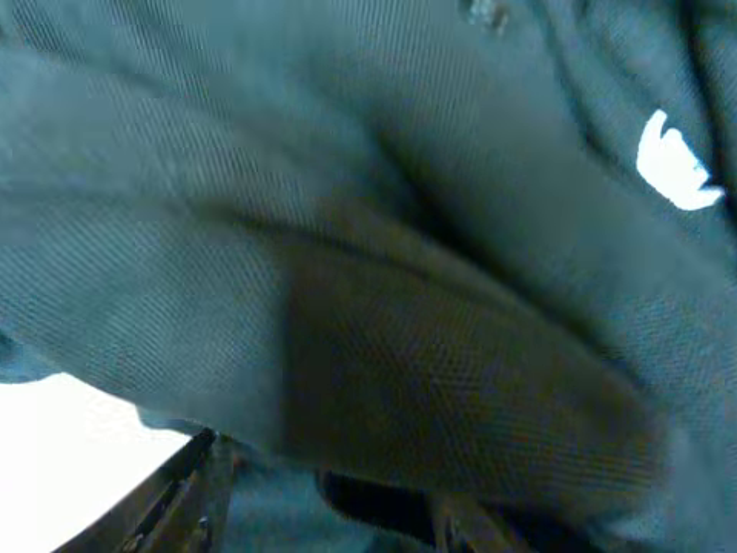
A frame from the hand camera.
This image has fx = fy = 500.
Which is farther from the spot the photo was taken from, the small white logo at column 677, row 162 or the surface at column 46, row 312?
the small white logo at column 677, row 162
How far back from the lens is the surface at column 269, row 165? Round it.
9 centimetres
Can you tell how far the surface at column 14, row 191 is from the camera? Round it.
8 centimetres
